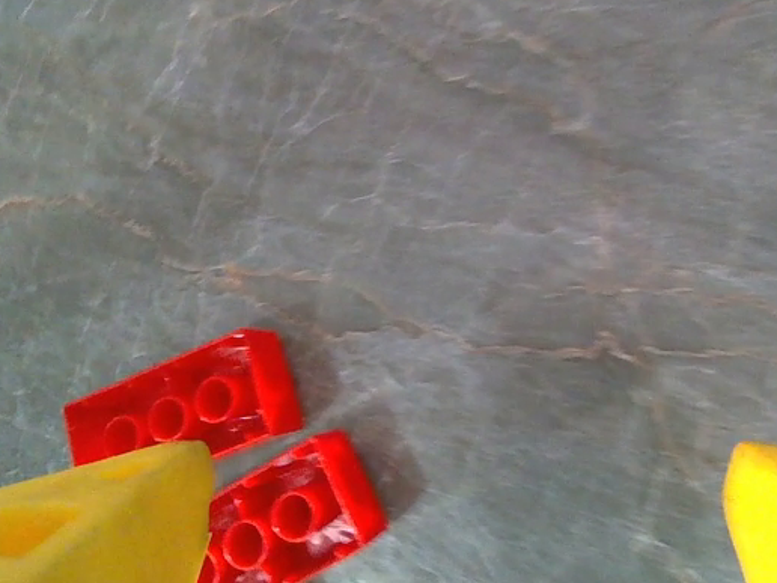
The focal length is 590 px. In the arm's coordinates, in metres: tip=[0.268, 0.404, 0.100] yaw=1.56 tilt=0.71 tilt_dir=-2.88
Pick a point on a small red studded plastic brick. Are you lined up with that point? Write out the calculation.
Small red studded plastic brick: at (223, 393)
Spot straight below the gripper: (533, 433)
Error right in the image ≈ -0.086 m
Error up in the image ≈ 0.011 m
Image right, in the arm's axes = (cos(yaw), sin(yaw)) = (cos(1.56), sin(1.56)) = (0.011, 1.000)
Image up, in the arm's axes = (-sin(yaw), cos(yaw)) = (-1.000, 0.011)
Move = error right × image right + error up × image up = -0.086 × (0.011, 1.000) + 0.011 × (-1.000, 0.011) = (-0.012, -0.086) m
New position = tip + move = (0.268, 0.404) + (-0.012, -0.086) = (0.256, 0.318) m
Distance to move = √((-0.012)² + (-0.086)²) = 0.087 m
Lined up (within 0.02 m)? 0.087 ≥ 0.02, so no
